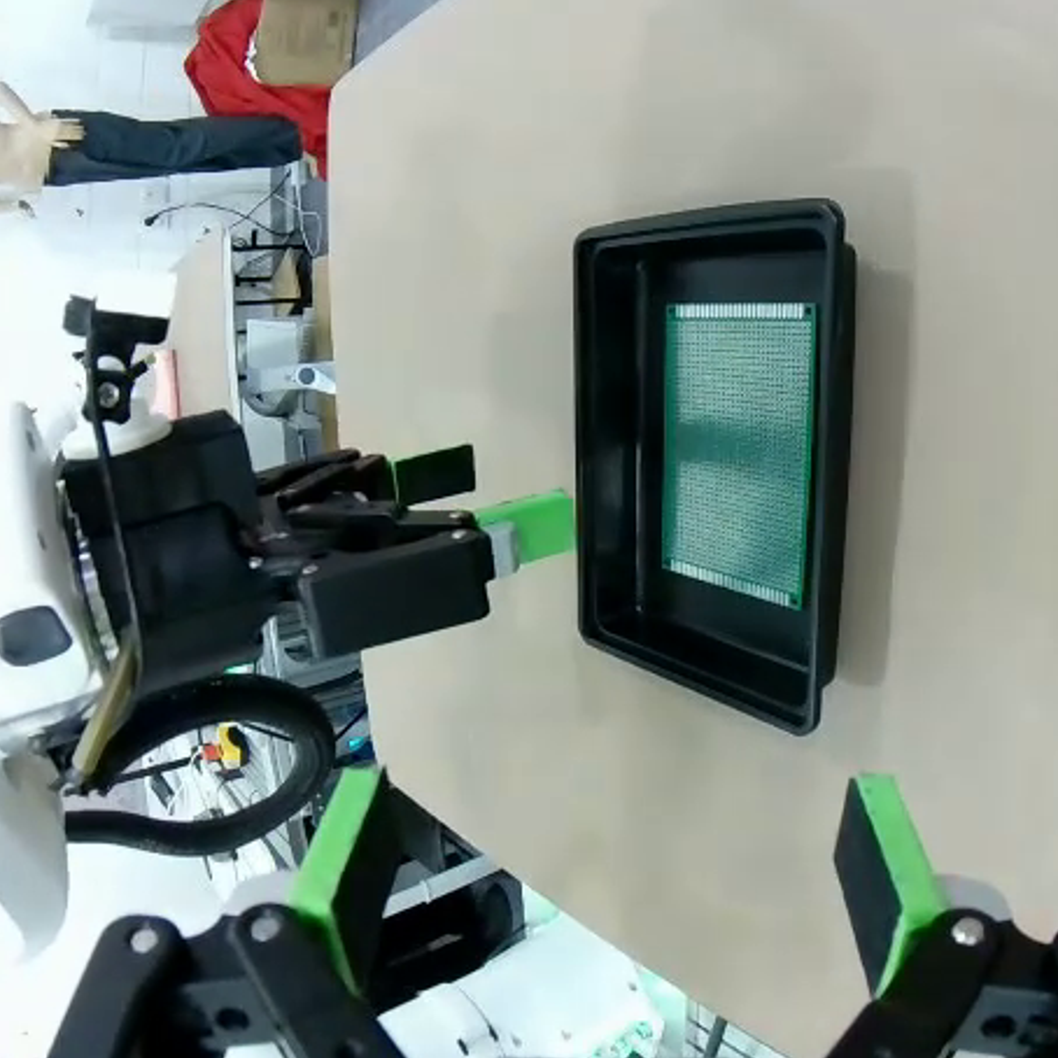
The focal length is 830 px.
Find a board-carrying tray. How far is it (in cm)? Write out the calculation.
Pixel: (711, 313)
Edges: (714, 210), (714, 697)
Size in pixels = 697 - 210 = 487 px
Actual size ≈ 18.9 cm
Depth = focal length * actual size / size in pixels = 830 * 18.9 / 487 = 32.2 cm
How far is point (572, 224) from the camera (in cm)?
39.2
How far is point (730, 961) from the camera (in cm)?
39.4
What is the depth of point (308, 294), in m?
2.858
